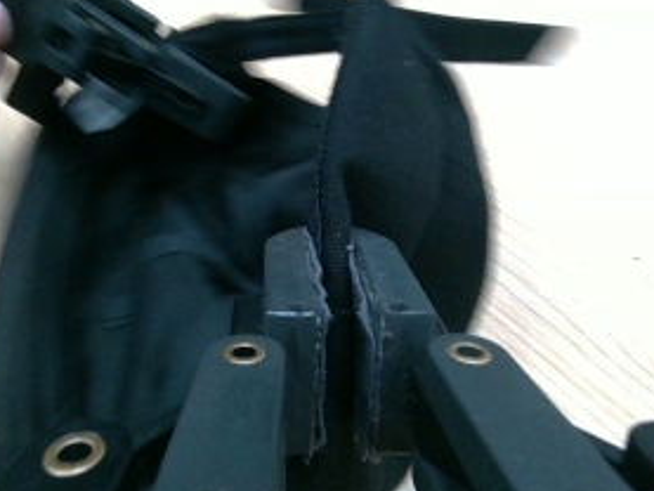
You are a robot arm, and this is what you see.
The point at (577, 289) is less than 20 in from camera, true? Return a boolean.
True
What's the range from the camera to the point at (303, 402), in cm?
7.7 cm
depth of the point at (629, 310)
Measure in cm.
21.4 cm
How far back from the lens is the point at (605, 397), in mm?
188 mm
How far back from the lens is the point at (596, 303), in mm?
215 mm
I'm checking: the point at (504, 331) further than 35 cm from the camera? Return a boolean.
False
